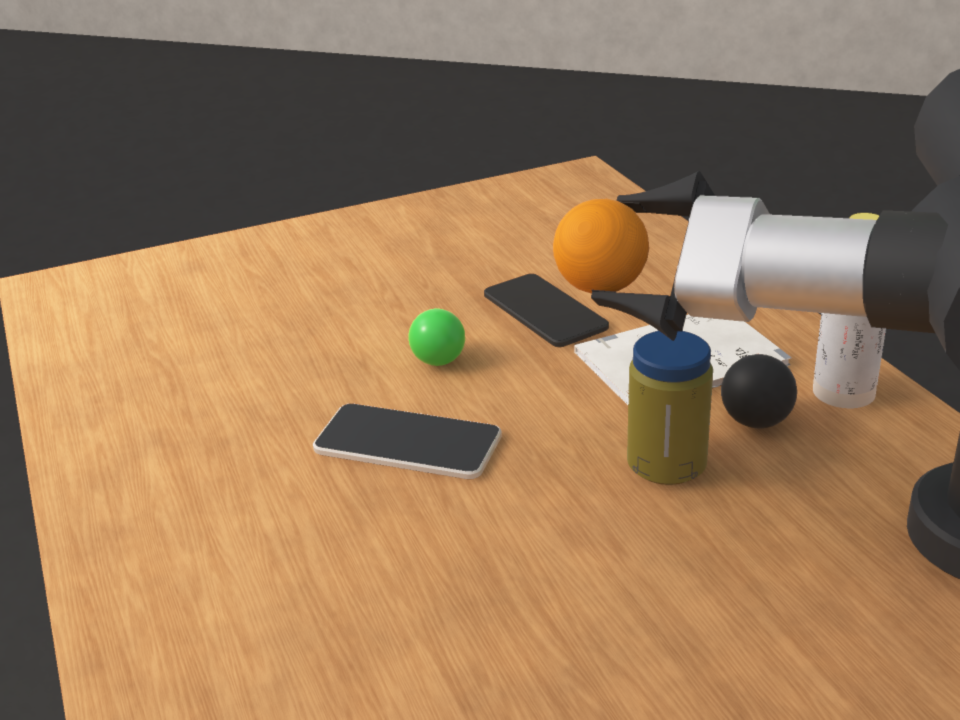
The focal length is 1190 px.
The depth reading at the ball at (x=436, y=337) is 1.2 m.
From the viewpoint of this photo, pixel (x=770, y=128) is 3.6 m away.
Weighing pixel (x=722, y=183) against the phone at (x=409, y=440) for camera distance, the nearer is the phone at (x=409, y=440).
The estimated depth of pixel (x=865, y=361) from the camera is 1.1 m.
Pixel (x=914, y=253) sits 0.7 m from the camera.
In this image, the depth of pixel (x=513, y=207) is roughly 1.5 m.
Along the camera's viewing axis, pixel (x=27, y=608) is 1.9 m out.
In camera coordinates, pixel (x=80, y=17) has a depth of 4.8 m.
